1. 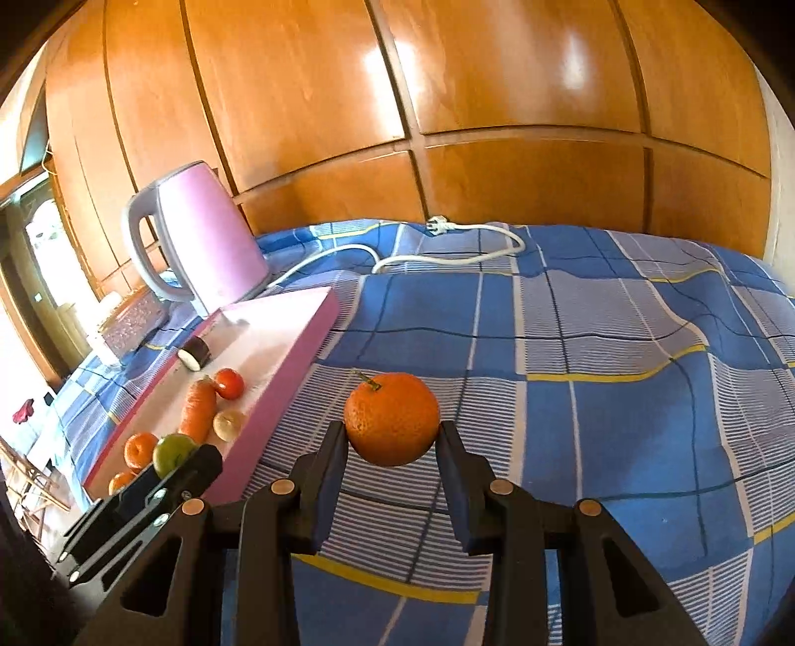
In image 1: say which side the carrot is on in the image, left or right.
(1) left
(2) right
1
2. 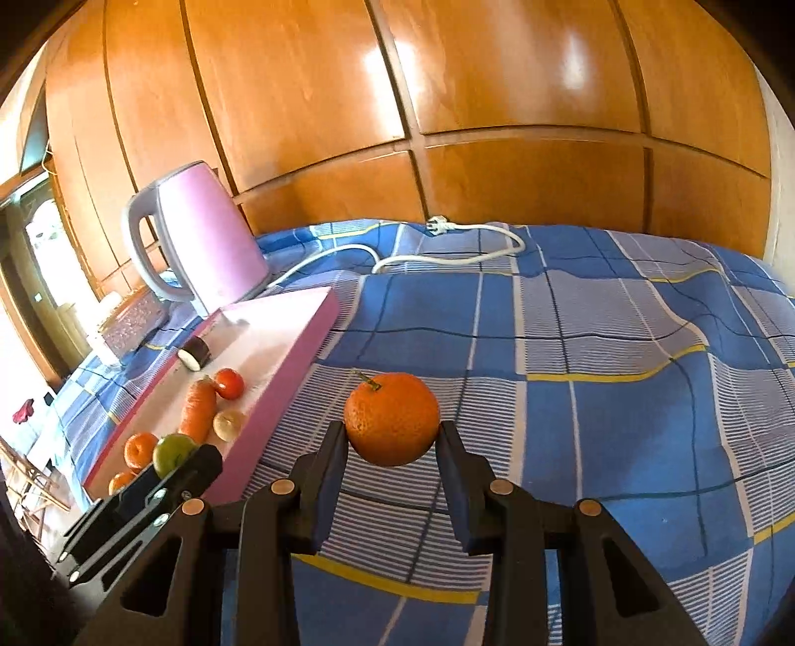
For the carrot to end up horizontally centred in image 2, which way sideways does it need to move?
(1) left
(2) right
2
